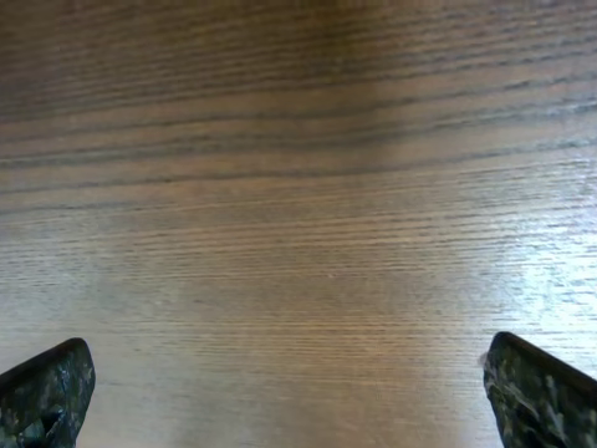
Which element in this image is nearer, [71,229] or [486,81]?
[486,81]

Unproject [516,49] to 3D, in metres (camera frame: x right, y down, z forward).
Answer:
(0.059, -0.048, 0.110)

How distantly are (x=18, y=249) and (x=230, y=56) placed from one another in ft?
0.45

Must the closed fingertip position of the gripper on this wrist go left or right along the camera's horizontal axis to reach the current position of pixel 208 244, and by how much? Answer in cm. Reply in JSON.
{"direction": "left", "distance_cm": 3.4}

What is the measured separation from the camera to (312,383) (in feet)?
0.64

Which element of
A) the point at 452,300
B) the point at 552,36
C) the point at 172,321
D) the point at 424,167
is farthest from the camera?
the point at 172,321

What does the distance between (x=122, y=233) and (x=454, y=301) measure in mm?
135

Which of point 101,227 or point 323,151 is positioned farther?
point 101,227

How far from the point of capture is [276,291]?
0.17m

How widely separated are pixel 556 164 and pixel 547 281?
4.5 centimetres

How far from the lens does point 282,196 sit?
5.67 inches

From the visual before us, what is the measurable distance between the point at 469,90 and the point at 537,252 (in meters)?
0.06

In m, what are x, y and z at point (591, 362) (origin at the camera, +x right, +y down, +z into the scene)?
(0.115, 0.055, 0.160)

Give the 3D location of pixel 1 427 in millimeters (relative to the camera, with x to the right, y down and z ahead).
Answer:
(-50, 34, 66)

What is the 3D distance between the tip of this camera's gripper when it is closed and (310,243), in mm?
64

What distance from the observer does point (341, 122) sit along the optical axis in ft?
0.42

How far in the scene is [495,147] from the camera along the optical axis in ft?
0.41

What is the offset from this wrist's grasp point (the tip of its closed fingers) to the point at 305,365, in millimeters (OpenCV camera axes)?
(5, 31, 93)

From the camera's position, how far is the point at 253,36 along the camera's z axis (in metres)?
0.12

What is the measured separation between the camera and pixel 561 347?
0.16 meters

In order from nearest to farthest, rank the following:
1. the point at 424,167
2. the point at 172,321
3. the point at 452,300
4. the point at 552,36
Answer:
the point at 552,36 < the point at 424,167 < the point at 452,300 < the point at 172,321

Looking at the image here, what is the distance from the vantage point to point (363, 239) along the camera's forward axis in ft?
0.48

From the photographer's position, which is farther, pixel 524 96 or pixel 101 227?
pixel 101 227

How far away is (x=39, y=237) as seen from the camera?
17.4 cm

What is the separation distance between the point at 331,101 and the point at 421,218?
5.0cm

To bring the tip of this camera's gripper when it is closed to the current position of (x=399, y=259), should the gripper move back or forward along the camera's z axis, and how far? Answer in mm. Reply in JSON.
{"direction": "forward", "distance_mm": 55}

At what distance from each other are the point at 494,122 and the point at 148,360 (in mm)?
188
